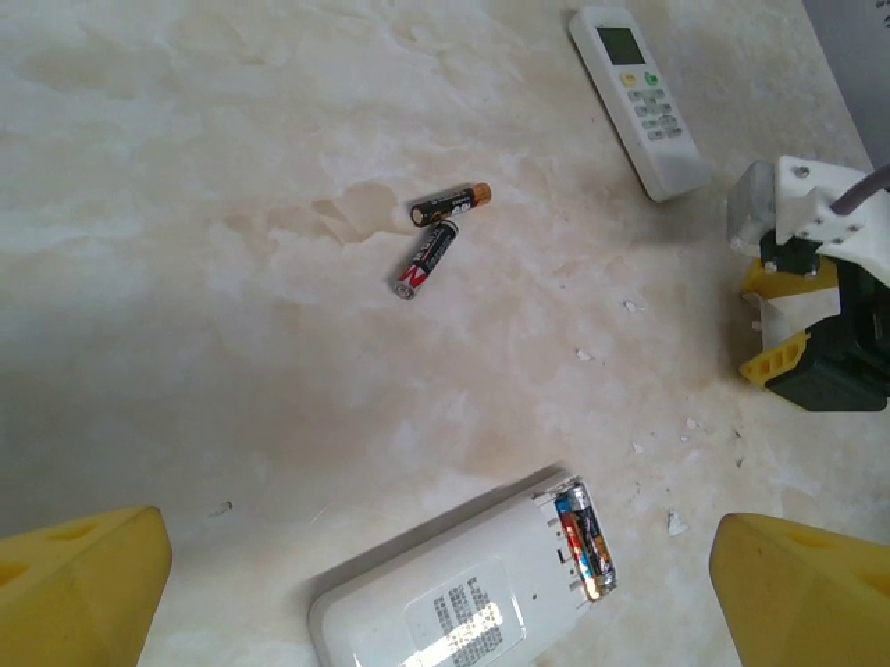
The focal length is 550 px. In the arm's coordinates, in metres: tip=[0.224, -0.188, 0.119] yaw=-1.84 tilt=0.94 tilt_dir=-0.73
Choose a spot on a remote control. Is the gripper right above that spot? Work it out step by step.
Remote control: pixel (452, 605)
Spot straight below the gripper: (272, 537)
Error right in the picture ~ 0.059 m
Error up in the picture ~ -0.022 m
Picture right, in the arm's axes = (cos(yaw), sin(yaw)) = (cos(-1.84), sin(-1.84)) = (-0.266, -0.964)
Picture up, in the arm's axes = (-sin(yaw), cos(yaw)) = (0.964, -0.266)
Move = error right * picture right + error up * picture up = 0.059 * (-0.266, -0.964) + (-0.022) * (0.964, -0.266) = (-0.037, -0.051) m
Goal = tip + move = (0.224, -0.188) + (-0.037, -0.051) = (0.187, -0.239) m
Distance to move = sqrt((-0.037)**2 + (-0.051)**2) = 0.063 m
Lined up (within 0.02 m)? 0.063 >= 0.02, so no
